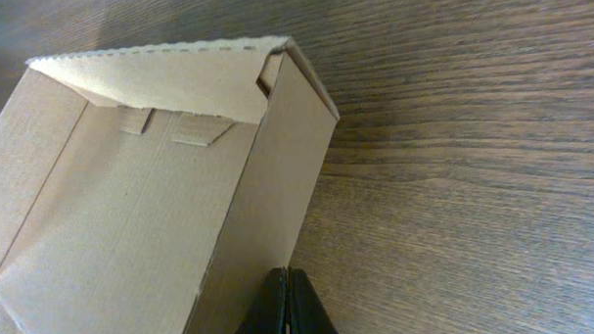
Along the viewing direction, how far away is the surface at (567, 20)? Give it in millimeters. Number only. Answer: 107
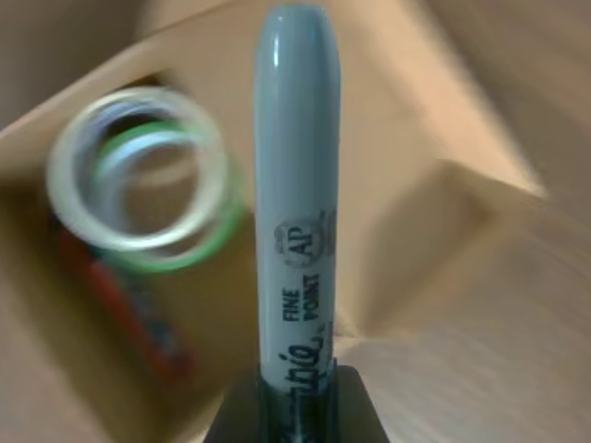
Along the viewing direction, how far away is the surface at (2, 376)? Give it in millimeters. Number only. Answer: 383
